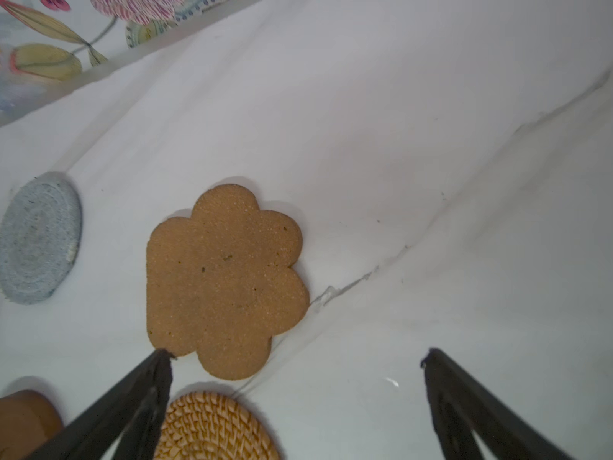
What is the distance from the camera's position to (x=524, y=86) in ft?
0.467

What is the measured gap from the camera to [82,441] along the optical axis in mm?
59

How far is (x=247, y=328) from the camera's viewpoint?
160 millimetres

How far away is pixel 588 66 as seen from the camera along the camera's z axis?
0.447ft

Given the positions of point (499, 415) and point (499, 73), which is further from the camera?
point (499, 73)

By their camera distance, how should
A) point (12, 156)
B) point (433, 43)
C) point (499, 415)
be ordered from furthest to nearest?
point (12, 156), point (433, 43), point (499, 415)

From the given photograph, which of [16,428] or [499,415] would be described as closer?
[499,415]

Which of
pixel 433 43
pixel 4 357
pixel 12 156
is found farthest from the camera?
pixel 12 156

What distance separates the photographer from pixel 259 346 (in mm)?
157

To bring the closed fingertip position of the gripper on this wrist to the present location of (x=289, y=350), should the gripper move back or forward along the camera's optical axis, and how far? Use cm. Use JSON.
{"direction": "forward", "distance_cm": 6.2}

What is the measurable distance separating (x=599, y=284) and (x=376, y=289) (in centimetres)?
9.9

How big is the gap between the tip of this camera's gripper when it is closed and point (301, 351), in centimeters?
6.3

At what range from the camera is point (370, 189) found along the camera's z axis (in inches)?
6.19

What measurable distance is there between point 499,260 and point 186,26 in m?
0.310

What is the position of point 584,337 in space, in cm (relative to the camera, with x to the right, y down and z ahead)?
(12.7, 4.6, 12.5)

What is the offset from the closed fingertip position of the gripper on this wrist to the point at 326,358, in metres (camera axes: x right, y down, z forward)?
(0.015, 0.022, 0.056)

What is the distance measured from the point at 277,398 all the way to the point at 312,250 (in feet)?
0.280

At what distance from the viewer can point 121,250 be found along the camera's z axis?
0.200m

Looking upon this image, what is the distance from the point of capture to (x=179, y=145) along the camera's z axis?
197 mm

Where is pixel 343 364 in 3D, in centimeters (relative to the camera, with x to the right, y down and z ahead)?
(2.1, 7.1, 15.0)

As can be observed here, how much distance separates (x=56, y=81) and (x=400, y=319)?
1.363 feet

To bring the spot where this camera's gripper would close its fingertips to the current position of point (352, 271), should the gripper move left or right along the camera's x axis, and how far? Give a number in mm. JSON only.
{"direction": "right", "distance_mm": 30}

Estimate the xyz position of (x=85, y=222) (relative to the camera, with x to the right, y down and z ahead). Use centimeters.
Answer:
(-19.0, -0.6, 21.3)

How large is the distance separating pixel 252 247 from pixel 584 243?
0.565ft

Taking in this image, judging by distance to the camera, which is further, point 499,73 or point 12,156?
point 12,156

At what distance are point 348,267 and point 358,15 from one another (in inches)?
6.21

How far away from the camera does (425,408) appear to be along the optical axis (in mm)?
138
